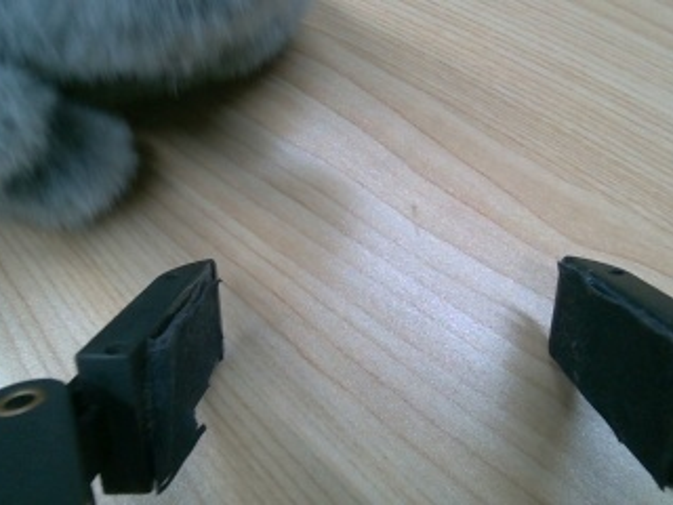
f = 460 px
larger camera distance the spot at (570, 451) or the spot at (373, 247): The spot at (373, 247).
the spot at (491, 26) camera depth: 160 millimetres.
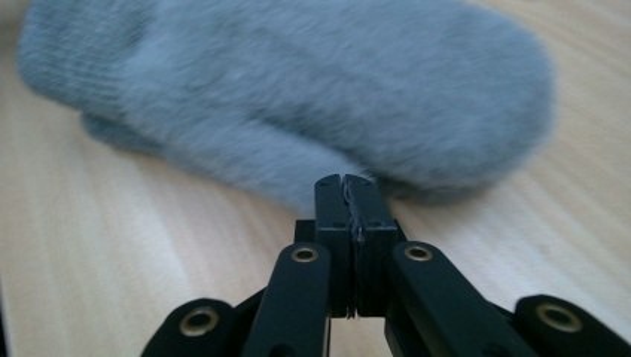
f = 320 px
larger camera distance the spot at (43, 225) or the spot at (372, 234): The spot at (43, 225).
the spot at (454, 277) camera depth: 61 millimetres.
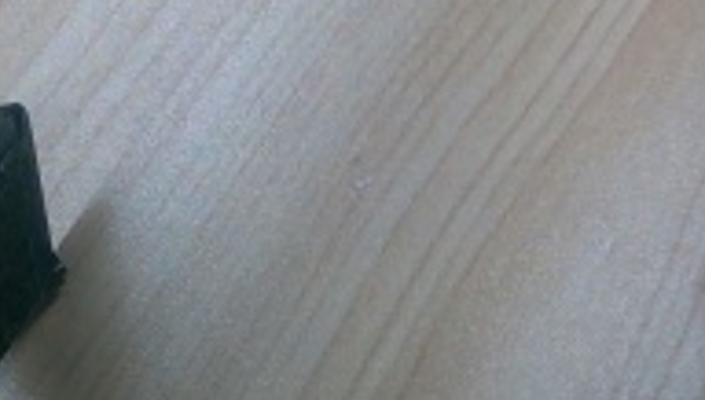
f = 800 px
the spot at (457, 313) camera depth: 94 millimetres.
